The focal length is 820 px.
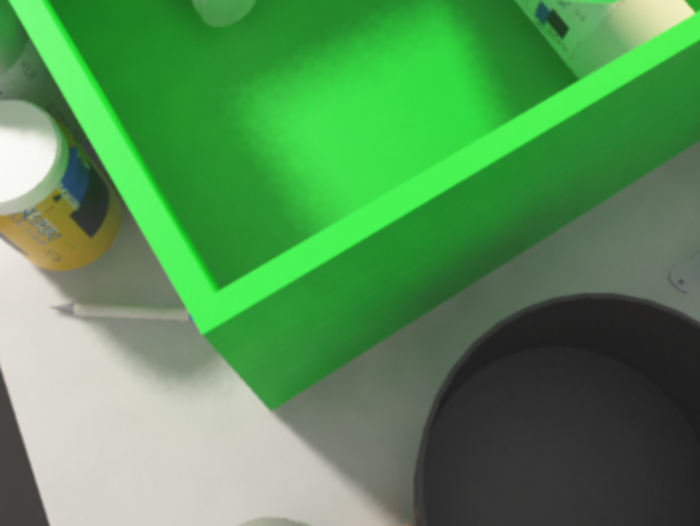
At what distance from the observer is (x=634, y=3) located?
52.2 cm

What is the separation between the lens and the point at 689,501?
50.7 centimetres

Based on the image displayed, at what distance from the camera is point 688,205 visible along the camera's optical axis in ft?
1.878

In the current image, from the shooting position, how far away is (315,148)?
1.942 feet

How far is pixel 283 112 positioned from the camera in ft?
1.974

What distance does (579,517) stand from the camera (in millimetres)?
507

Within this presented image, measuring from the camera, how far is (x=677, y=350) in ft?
1.539

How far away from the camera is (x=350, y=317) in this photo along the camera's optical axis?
442 mm

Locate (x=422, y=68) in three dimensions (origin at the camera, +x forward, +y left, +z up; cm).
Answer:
(61.0, -5.5, 14.7)

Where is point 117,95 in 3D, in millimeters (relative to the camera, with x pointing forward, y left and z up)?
(610, 170, 123)

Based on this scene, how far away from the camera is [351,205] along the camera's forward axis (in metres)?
0.577
